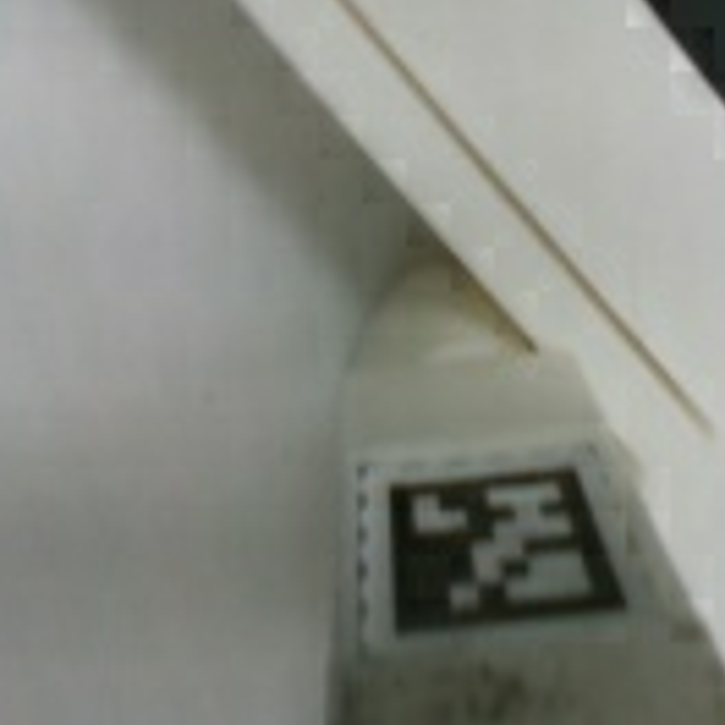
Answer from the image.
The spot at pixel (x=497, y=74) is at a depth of 11 cm.
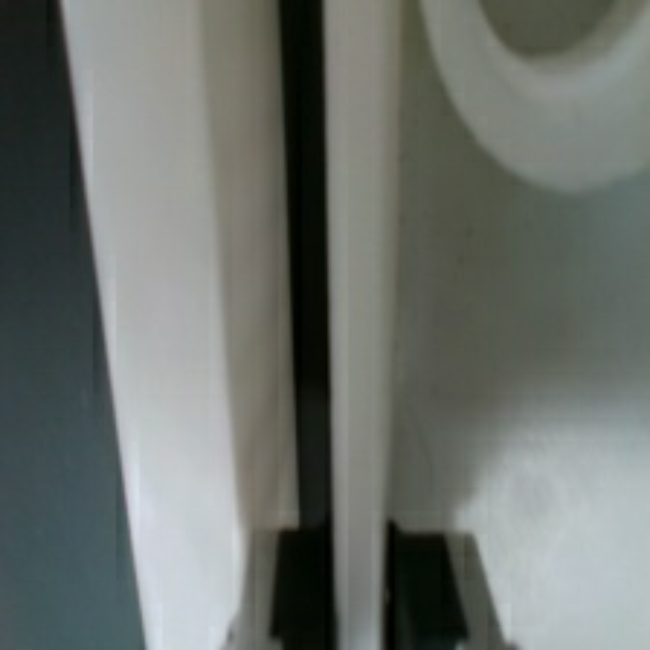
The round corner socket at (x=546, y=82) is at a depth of 7 cm.
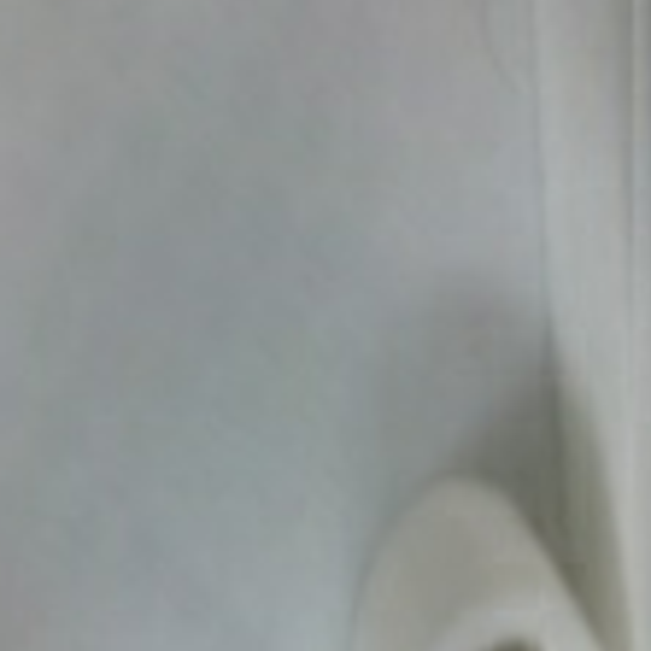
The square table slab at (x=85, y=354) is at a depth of 14 cm.
